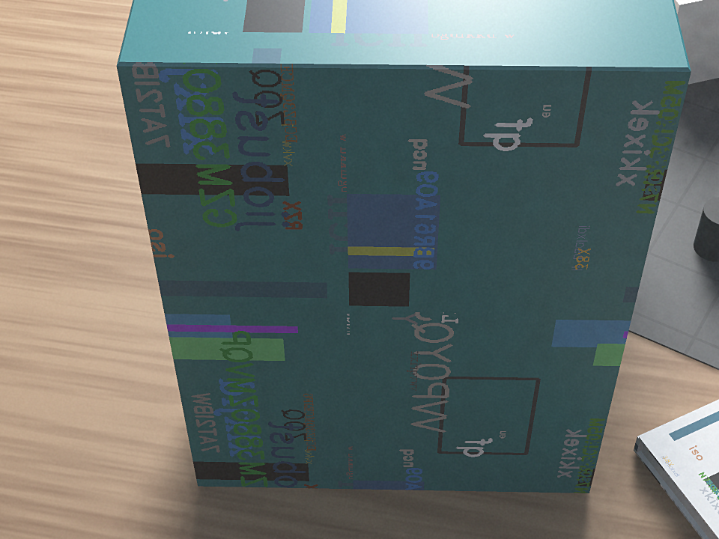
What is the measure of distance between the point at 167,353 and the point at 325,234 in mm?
177

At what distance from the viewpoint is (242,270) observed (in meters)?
0.396

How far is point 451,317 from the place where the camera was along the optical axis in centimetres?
41.0

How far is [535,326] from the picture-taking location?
41.3 centimetres

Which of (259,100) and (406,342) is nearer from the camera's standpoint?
(259,100)

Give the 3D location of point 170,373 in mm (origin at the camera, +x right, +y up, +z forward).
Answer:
(-81, -44, 530)

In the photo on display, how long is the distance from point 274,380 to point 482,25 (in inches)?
6.14

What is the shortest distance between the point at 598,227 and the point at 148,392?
0.227 meters

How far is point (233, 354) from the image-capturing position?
0.428 metres

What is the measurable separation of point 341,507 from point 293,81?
20.7 centimetres

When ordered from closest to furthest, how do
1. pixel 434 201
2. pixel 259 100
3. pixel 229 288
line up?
1. pixel 259 100
2. pixel 434 201
3. pixel 229 288

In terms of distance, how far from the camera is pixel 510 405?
446 mm

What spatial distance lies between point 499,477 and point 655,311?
12.0 centimetres

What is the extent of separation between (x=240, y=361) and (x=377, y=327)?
0.052 meters

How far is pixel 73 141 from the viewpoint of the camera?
2.065ft

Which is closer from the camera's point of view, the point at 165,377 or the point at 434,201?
the point at 434,201

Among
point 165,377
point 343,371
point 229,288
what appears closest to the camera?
point 229,288

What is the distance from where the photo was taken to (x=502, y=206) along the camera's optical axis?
14.62 inches

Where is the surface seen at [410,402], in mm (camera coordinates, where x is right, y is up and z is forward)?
(18, -48, 446)

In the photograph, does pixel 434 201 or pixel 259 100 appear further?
pixel 434 201

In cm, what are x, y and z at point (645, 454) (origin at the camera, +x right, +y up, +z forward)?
(11.4, -7.4, 49.7)

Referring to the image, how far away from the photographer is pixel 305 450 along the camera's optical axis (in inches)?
18.53

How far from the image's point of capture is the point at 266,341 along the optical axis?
422 millimetres
